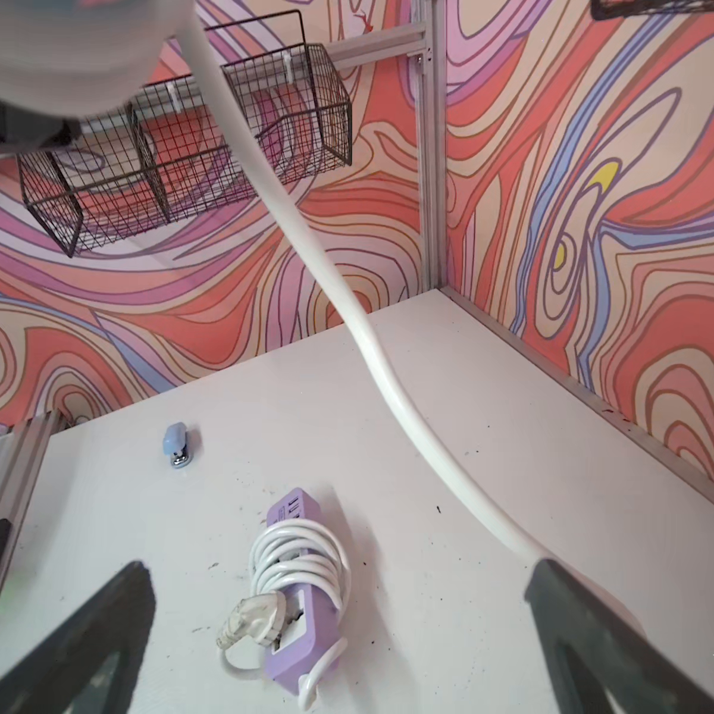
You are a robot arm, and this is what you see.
- the purple power strip at pixel <302, 617> depth from viewpoint: 30.2 cm
- finger alignment to the purple power strip at pixel <302, 617>: left by 2.8 cm, down by 21.2 cm
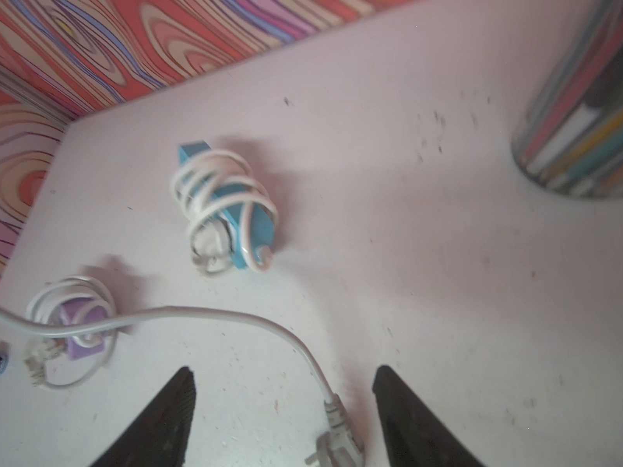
- the plug at pixel <338, 444> depth from viewpoint: 19.2 cm
- finger alignment to the plug at pixel <338, 444>: right by 4.1 cm, down by 12.7 cm
